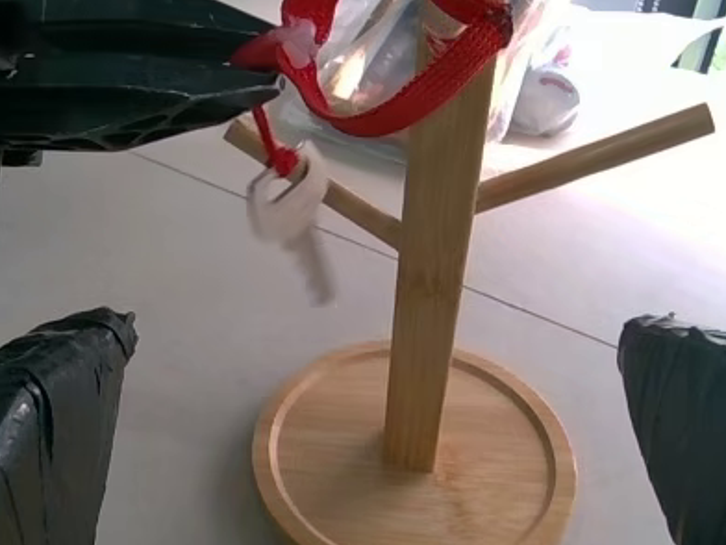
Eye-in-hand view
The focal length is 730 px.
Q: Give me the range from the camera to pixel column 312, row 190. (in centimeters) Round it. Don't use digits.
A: eighteen centimetres
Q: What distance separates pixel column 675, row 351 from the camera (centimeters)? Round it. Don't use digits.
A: nine centimetres
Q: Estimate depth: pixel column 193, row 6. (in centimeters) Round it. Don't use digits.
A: fourteen centimetres
